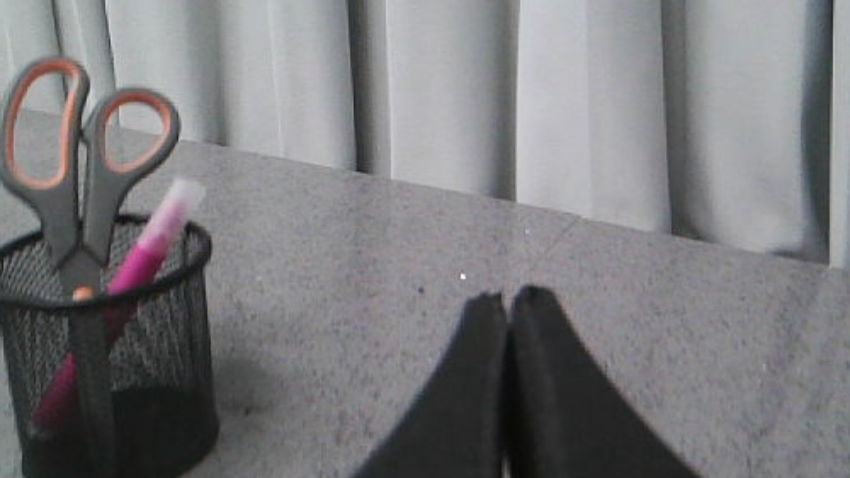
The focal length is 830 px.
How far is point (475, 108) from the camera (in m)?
0.70
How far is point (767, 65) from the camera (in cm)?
61.8
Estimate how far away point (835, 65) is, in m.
0.59
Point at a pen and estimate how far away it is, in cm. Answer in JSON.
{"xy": [145, 257], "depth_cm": 37.9}
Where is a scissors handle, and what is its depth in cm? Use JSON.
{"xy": [111, 179], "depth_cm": 38.6}
